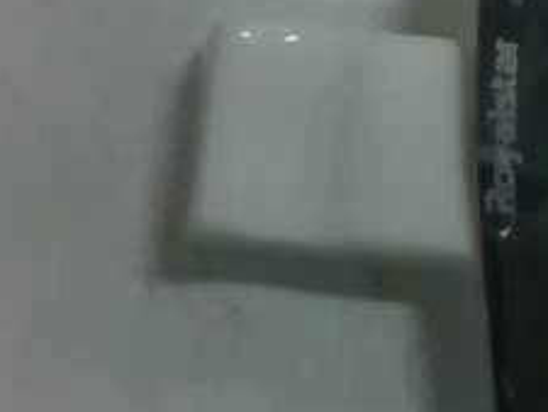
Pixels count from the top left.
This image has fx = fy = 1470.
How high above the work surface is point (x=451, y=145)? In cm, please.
Its height is 1.6 cm.
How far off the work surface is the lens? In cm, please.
It's 21.0 cm up.
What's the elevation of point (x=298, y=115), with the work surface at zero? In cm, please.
It's 1.5 cm up.
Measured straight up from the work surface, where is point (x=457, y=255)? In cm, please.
Its height is 1.5 cm.
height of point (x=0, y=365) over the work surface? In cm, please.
Its height is 0.0 cm.
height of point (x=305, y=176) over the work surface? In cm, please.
It's 1.5 cm up.
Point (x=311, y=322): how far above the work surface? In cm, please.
It's 0.0 cm up.
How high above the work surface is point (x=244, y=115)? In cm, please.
Its height is 1.5 cm.
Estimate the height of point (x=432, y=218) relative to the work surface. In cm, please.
It's 1.6 cm up.
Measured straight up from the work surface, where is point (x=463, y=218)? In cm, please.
Its height is 1.6 cm.
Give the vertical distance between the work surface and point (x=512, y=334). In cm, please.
It's 1.6 cm up.
